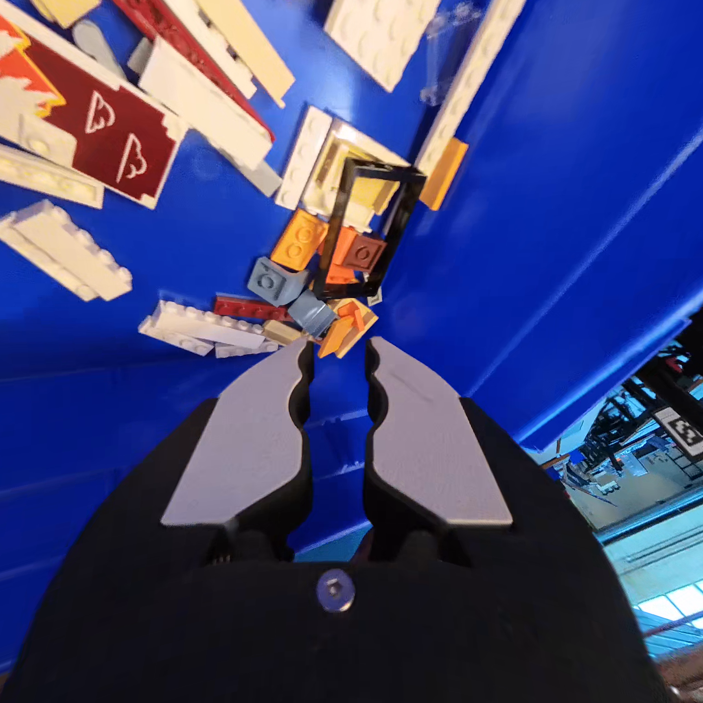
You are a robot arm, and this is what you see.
Q1. Find the depth of pixel [523, 580]. No need to be exact. Answer in a sentence.
A1. Pixel [523, 580] sits about 5cm away.

Q2. How do pixel [362, 267] and pixel [112, 283] compare, which is closer to the camera? Answer in a sentence.
A2. That's pixel [112, 283].

Q3. From where the camera stands, is pixel [20, 258] or pixel [344, 542] closer? Answer in a sentence.
A3. Pixel [20, 258] is closer.

Q4. How much distance lies between pixel [362, 267] and pixel [22, 397], point to point? No need to be exact. Tell me briefly.
A4. ~15cm

Q5. Camera distance of pixel [22, 397]? No need to be exact. Answer in a sentence.
A5. The depth is 13cm.

Q6. distance between pixel [523, 580] and pixel [344, 542]? No need to be exact. Tell me briefly.
A6. Best guess: 29cm.

Q7. How far away from the viewer does pixel [299, 255] sit? No need to be exact. Tell me briefly.
A7. Roughly 14cm.

